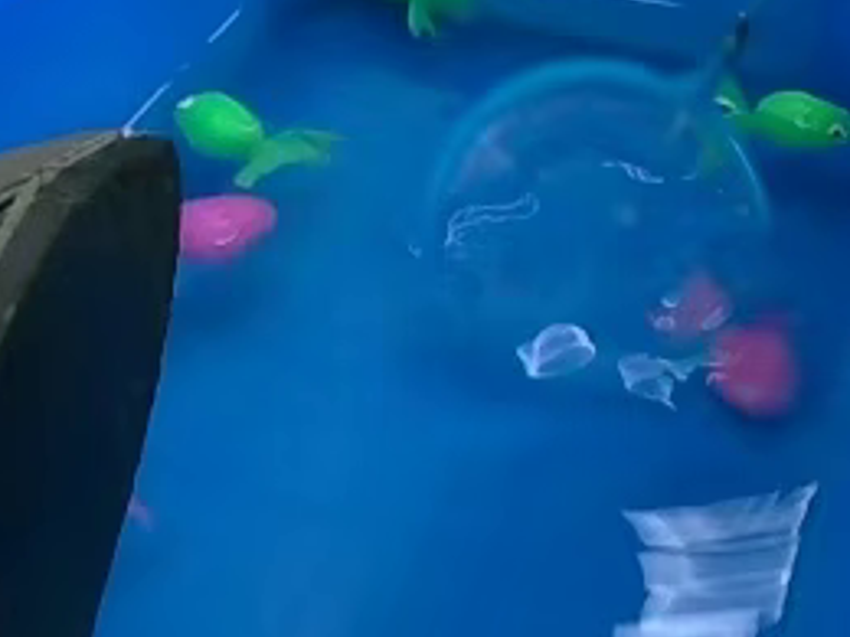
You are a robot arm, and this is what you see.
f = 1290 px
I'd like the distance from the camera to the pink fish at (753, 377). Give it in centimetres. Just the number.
24.9
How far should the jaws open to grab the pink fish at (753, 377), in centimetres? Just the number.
1.6
